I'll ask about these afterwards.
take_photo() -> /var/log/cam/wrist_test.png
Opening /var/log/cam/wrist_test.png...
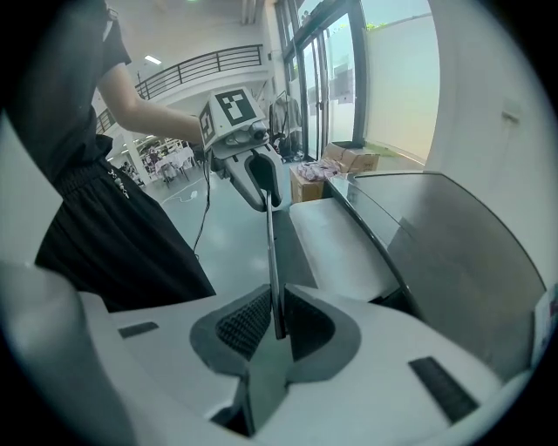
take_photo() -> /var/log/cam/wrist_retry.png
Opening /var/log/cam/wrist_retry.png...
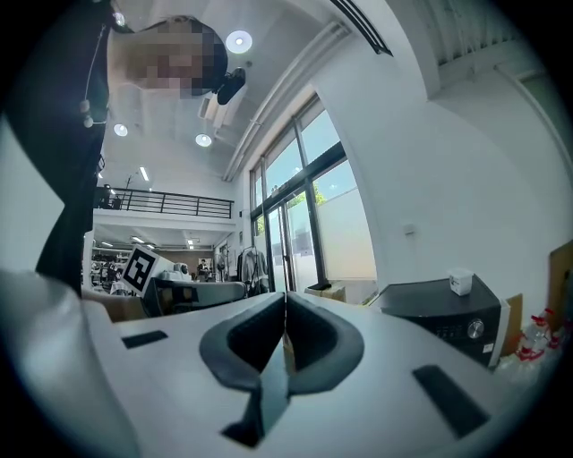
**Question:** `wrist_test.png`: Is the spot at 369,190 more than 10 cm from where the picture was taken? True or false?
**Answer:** true

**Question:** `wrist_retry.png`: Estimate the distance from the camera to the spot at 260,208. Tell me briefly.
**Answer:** Around 377.2 cm.

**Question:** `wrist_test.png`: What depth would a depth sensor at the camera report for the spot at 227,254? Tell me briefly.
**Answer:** Somewhere near 119.1 cm.

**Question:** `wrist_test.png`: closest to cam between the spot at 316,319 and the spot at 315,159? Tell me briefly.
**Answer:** It's the spot at 316,319.

